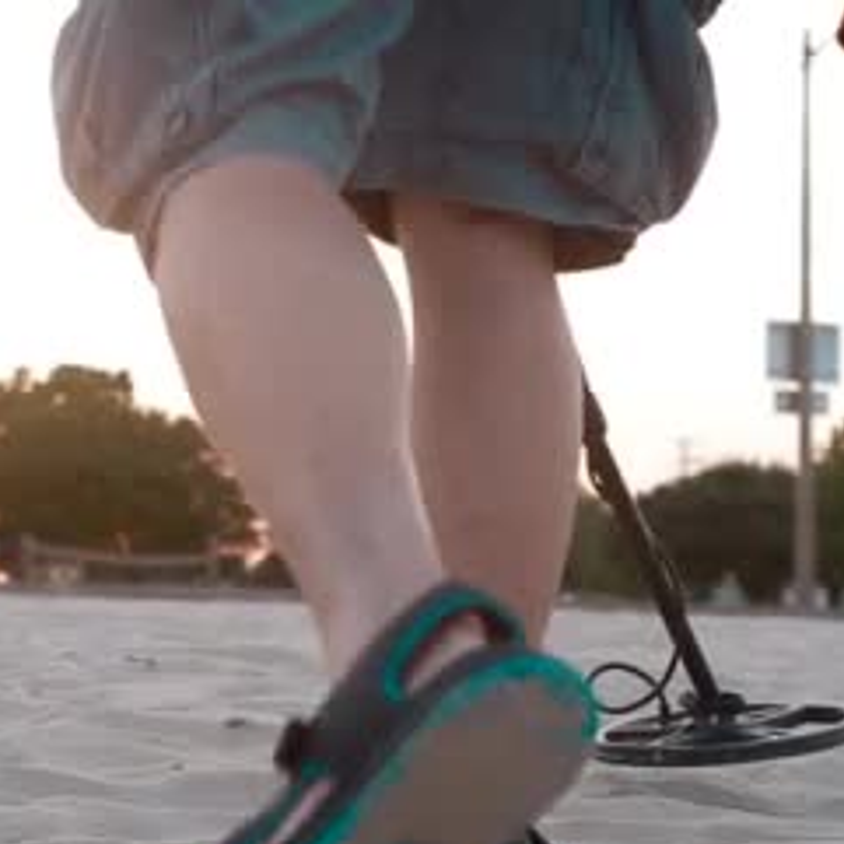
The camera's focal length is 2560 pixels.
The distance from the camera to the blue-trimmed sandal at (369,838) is 123.3 centimeters.
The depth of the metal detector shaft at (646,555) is 221.7 centimeters.
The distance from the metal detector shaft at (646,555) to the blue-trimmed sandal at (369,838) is 103.6 centimeters.
